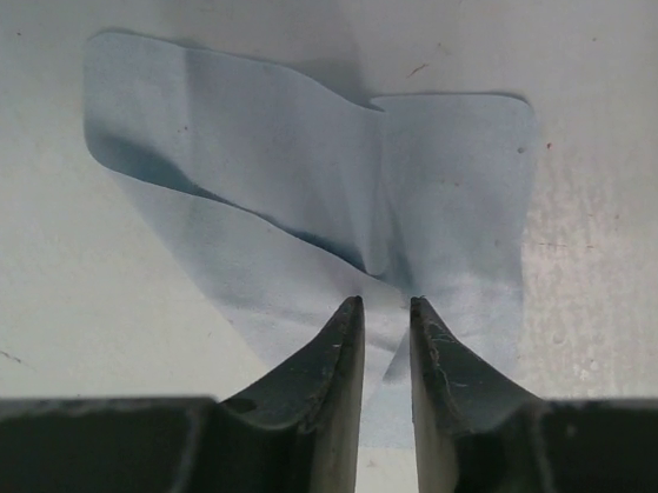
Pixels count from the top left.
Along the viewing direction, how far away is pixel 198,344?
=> 17.7 cm or so.
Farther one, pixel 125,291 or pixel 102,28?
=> My answer is pixel 125,291.
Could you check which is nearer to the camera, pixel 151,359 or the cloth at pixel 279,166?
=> It looks like the cloth at pixel 279,166 is nearer.
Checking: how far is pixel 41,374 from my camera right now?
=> Pixel 41,374 sits about 19.1 cm away.
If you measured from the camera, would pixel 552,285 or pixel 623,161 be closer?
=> Pixel 623,161 sits closer.
